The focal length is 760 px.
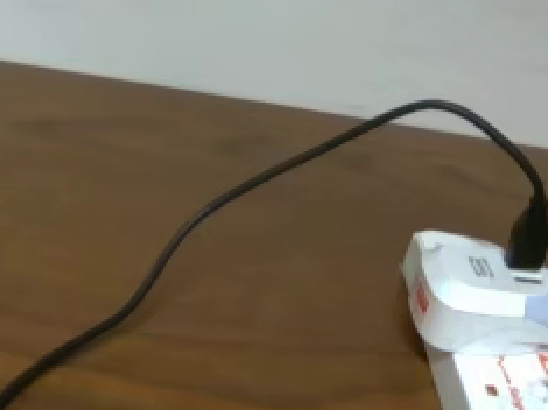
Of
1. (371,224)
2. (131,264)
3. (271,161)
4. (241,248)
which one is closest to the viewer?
(131,264)

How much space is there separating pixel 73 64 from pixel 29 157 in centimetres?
14.6

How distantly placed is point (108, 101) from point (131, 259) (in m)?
0.21

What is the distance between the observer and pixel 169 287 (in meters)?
0.40

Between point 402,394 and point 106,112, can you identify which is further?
point 106,112

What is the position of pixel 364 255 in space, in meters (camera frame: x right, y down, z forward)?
(0.054, 0.030, 0.464)

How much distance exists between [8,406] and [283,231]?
0.21m

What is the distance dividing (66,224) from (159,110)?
0.18 m

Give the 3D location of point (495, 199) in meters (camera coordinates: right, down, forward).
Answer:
(0.159, -0.004, 0.561)

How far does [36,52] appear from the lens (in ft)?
1.99

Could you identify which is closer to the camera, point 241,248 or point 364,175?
point 241,248

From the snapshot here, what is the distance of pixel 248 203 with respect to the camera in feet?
1.61

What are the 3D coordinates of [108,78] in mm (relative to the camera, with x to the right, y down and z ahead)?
(-138, -105, 620)

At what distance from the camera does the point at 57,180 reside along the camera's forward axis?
1.562 ft

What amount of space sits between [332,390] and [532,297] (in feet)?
0.33

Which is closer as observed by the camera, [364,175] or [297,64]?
[364,175]

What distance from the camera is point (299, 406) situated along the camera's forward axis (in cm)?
34.5

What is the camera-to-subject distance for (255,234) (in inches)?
18.24

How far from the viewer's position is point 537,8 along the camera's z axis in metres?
0.60

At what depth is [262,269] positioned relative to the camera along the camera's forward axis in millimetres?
433

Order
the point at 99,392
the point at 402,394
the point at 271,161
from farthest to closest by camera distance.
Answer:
the point at 271,161, the point at 402,394, the point at 99,392

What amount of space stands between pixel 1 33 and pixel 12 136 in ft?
0.43

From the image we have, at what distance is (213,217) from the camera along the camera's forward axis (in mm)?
472
